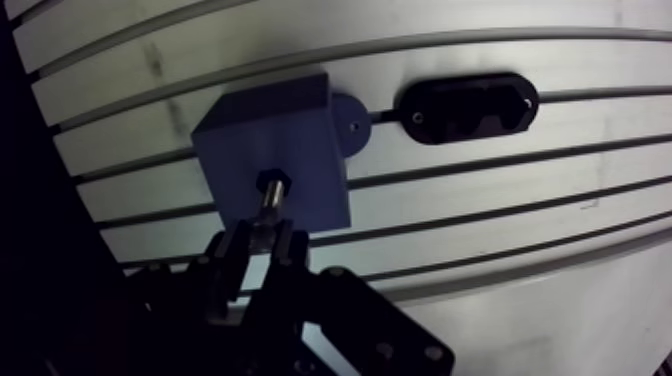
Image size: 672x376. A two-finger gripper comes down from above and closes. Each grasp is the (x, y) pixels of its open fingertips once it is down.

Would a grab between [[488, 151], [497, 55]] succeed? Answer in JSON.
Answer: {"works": true}

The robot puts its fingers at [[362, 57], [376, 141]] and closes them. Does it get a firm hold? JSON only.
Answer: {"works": false, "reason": "misses"}

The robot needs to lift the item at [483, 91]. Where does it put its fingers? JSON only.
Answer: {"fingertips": [[462, 65], [471, 147]]}

